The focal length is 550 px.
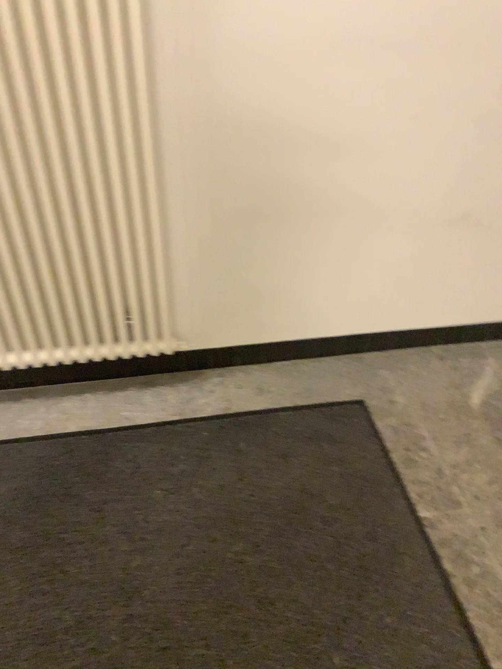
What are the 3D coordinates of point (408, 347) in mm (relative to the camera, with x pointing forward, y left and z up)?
(2117, -607, -78)

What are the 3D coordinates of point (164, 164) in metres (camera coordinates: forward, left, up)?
(1.55, 0.24, 0.46)

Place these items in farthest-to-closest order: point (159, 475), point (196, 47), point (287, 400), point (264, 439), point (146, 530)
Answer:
point (287, 400), point (264, 439), point (159, 475), point (146, 530), point (196, 47)

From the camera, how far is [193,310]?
187 cm

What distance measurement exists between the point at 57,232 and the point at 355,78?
932 millimetres

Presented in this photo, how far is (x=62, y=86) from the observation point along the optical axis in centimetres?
130

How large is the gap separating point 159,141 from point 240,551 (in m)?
1.12

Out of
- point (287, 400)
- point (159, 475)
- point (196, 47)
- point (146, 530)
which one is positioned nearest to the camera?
point (196, 47)

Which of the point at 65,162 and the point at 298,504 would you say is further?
the point at 298,504

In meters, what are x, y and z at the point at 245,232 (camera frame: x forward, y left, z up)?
(1.73, 0.01, 0.30)

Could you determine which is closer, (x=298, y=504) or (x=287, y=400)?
(x=298, y=504)

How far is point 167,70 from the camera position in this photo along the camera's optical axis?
1.40 metres

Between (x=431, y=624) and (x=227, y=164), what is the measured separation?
130 centimetres

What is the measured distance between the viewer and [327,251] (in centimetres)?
182

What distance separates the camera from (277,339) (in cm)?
201

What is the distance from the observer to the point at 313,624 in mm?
1294

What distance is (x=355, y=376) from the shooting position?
1990 millimetres

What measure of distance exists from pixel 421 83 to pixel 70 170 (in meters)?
0.99

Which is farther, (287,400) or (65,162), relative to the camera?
(287,400)

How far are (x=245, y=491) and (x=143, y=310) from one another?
664 millimetres

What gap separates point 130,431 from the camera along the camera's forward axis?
178 cm

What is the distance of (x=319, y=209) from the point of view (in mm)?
1720

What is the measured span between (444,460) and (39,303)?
1.33m
